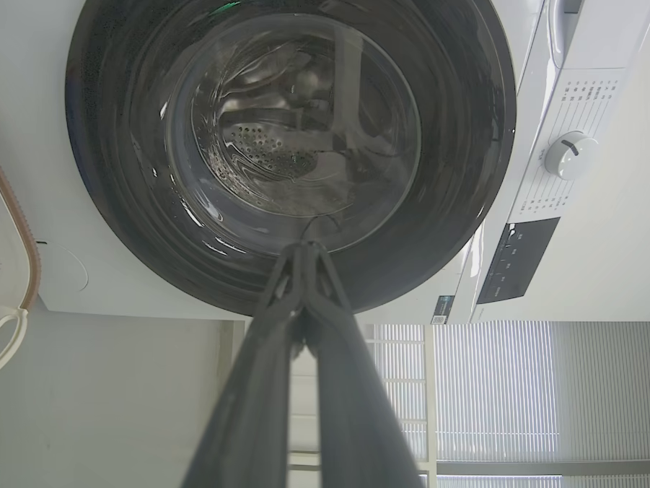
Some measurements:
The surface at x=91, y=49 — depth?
12.9 in, roughly.
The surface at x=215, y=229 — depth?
19.5 in, roughly.
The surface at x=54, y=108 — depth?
15.4 in, roughly.
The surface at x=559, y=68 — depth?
14.6 in, roughly.
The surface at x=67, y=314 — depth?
27.2 in, roughly.
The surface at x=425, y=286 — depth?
21.4 in, roughly.
